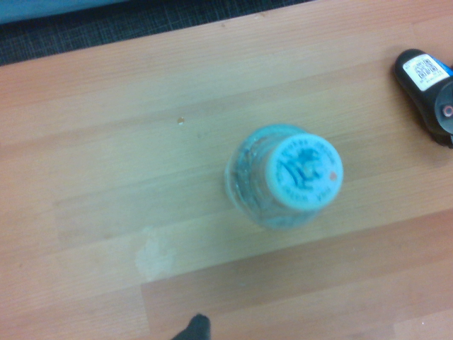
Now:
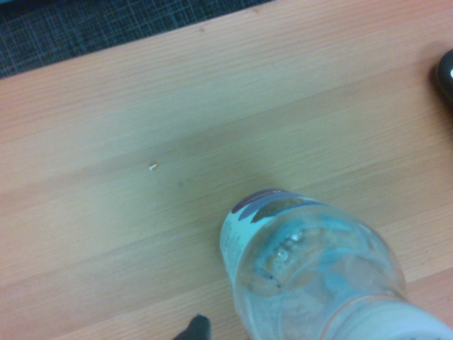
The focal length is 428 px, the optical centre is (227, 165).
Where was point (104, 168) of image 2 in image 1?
[144, 119]
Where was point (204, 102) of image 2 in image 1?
[220, 77]
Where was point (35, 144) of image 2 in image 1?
[98, 98]
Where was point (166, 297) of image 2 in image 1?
[182, 219]
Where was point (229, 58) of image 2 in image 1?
[241, 47]
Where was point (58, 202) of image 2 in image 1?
[110, 141]
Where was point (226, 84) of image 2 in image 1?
[237, 66]
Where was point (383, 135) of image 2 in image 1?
[353, 112]
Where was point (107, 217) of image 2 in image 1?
[144, 155]
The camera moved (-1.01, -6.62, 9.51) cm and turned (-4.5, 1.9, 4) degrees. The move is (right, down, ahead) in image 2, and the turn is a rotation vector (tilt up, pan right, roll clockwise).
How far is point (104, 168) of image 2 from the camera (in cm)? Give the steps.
Same point in image 1: (144, 119)
Lens distortion: small
Corrected for the turn = (144, 119) rotated by (4.5, -1.9, -4) degrees = (124, 91)
Parallax in y = 91 − 168 = -77 px
Pixels from centre = 91 − 165 = -74 px
Depth = (focal length × move down − pixels from centre × move ahead) ÷ parallax = (428 × (-6.62) − (-74) × 9.51) ÷ (-77) = (-2833.36 − (-703.74)) ÷ (-77) = -2129.62 ÷ (-77) = 27.7 cm
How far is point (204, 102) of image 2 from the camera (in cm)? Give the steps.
Same point in image 1: (220, 77)
Lens distortion: small
Corrected for the turn = (220, 77) rotated by (4.5, -1.9, -4) degrees = (198, 42)
Parallax in y = 42 − 102 = -60 px
Pixels from centre = 42 − 165 = -123 px
Depth = (focal length × move down − pixels from centre × move ahead) ÷ parallax = (428 × (-6.62) − (-123) × 9.51) ÷ (-60) = (-2833.36 − (-1169.73)) ÷ (-60) = -1663.63 ÷ (-60) = 27.7 cm
